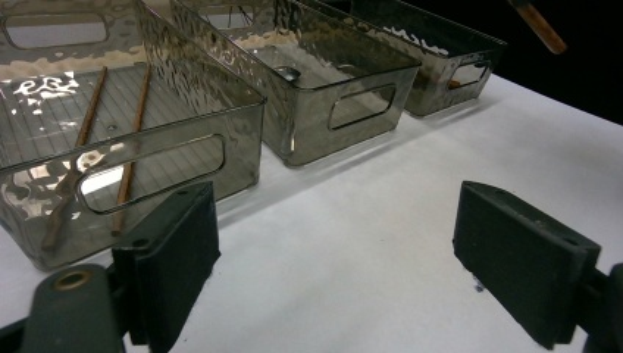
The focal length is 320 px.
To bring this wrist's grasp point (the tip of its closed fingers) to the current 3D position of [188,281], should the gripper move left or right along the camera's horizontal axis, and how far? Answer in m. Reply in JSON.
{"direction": "left", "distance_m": 0.040}

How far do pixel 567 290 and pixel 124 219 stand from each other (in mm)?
206

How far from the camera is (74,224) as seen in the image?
169 mm

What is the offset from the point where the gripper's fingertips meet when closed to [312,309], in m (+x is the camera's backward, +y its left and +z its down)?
(-0.073, 0.009, 0.071)

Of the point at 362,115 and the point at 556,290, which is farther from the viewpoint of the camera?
the point at 362,115

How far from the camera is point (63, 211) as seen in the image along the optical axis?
161 mm

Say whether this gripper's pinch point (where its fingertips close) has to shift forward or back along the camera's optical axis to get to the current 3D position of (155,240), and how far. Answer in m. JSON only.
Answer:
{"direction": "back", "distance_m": 0.047}

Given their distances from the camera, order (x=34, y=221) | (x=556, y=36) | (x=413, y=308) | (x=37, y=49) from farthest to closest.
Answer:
(x=37, y=49) → (x=556, y=36) → (x=413, y=308) → (x=34, y=221)

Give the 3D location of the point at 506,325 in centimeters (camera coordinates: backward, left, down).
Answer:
(-19.6, -12.2, 9.3)

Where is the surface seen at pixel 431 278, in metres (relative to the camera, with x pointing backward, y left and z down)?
(-0.214, -0.082, 0.069)

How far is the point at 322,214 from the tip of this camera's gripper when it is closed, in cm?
13.4

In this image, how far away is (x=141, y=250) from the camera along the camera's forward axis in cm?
6.2

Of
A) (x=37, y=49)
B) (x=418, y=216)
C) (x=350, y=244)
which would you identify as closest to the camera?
(x=350, y=244)

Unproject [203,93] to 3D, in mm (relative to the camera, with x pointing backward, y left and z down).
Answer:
(-285, 96, -74)

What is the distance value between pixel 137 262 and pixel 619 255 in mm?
350

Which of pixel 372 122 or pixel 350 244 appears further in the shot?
pixel 372 122

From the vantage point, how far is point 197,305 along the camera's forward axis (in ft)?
0.581

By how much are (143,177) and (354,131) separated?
186 mm

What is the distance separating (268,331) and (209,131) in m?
0.120

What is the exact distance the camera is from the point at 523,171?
1.091ft

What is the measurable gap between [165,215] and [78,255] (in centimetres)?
14.8

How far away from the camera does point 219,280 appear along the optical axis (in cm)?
19.1

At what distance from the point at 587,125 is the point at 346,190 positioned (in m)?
0.406

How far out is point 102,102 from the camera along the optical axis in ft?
1.027

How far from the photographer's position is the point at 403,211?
26.0cm

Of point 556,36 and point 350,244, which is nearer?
point 350,244

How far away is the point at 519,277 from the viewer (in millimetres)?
74
